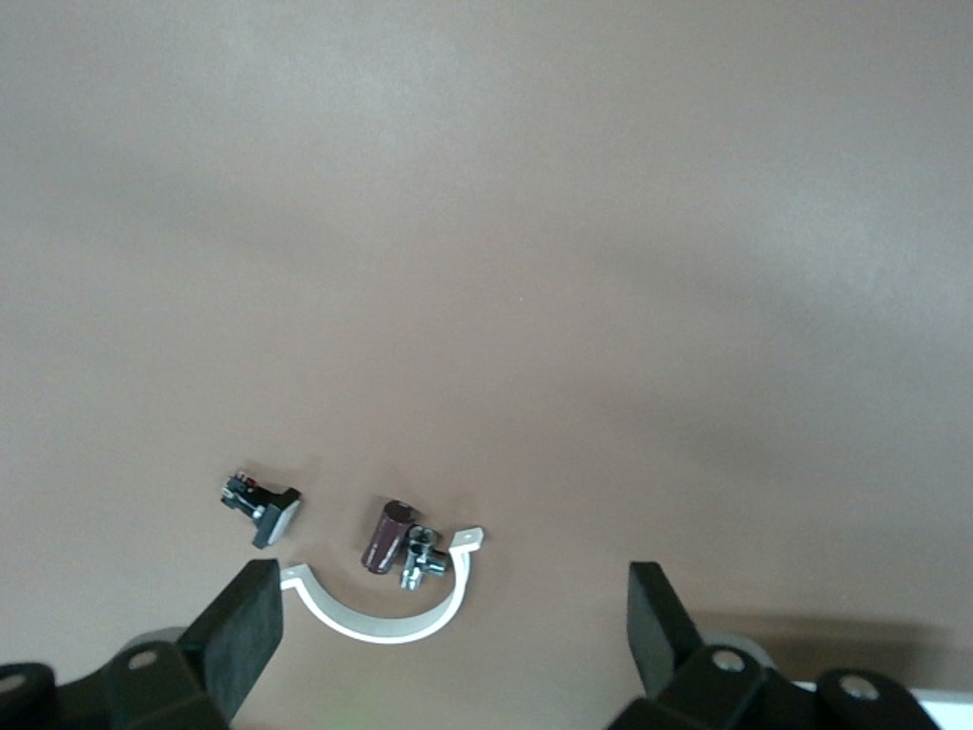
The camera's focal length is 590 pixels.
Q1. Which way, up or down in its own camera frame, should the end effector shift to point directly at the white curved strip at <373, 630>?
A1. down

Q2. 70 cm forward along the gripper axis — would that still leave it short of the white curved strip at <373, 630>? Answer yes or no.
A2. no

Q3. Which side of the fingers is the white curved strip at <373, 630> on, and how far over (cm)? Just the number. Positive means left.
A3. 10.3

